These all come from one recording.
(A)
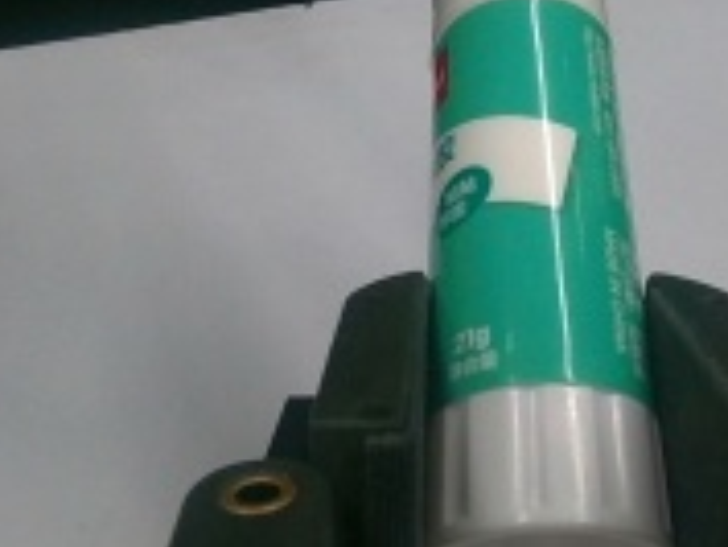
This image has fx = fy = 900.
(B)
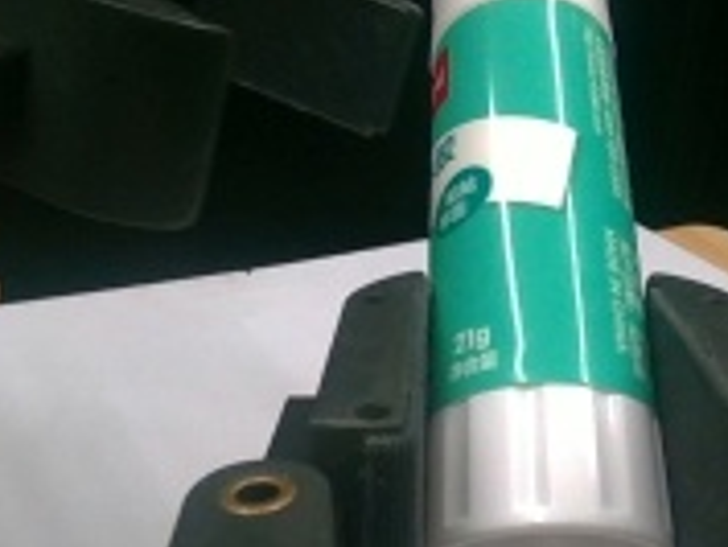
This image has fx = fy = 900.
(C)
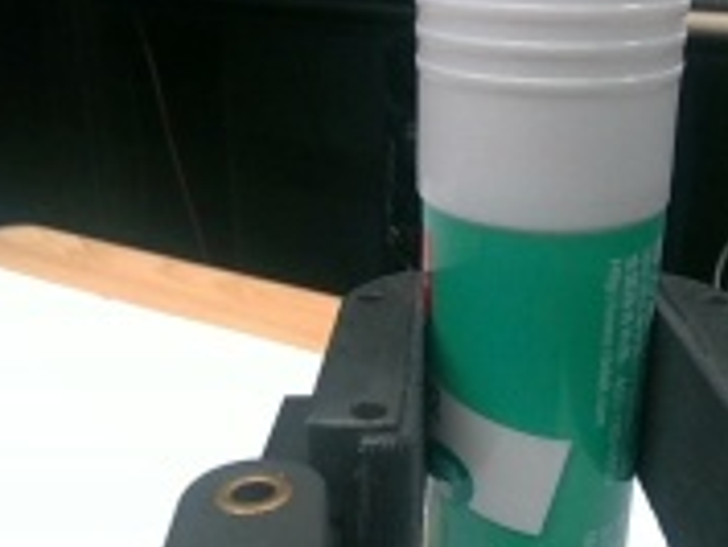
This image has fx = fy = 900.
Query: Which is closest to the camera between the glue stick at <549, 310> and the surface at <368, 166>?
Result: the glue stick at <549, 310>
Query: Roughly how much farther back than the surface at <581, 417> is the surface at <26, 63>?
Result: 130.9 centimetres
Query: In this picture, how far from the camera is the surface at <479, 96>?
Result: 7.1 centimetres
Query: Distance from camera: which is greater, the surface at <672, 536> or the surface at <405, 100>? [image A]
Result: the surface at <405, 100>
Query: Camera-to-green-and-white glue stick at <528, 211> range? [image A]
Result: 8.3 centimetres
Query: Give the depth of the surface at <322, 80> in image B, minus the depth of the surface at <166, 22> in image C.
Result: -127.0 centimetres
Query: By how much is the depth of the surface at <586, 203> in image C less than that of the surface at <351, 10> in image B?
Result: 9.0 centimetres
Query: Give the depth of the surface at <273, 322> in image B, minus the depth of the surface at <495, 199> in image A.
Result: 33.2 centimetres
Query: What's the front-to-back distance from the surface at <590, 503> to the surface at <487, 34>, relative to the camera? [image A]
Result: 2.8 centimetres
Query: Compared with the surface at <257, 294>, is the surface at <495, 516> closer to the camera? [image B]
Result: yes
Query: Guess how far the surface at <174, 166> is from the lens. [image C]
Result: 153.1 centimetres
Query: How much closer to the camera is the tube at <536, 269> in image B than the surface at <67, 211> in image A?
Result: 17.2 centimetres
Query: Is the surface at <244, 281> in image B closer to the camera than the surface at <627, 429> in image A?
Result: no
